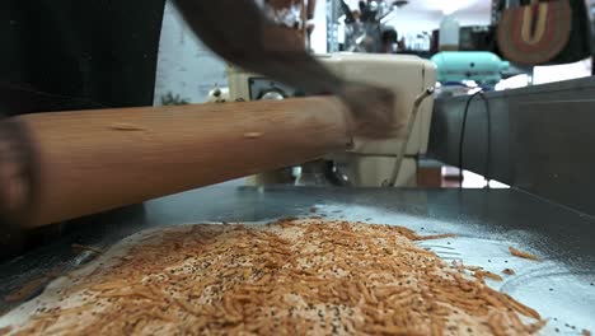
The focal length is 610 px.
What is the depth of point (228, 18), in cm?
72.1
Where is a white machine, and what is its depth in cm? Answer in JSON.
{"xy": [362, 150], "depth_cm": 101.7}
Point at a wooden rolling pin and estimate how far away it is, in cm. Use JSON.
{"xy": [169, 150], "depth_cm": 61.6}
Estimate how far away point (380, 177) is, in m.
1.040
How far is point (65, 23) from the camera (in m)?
0.708
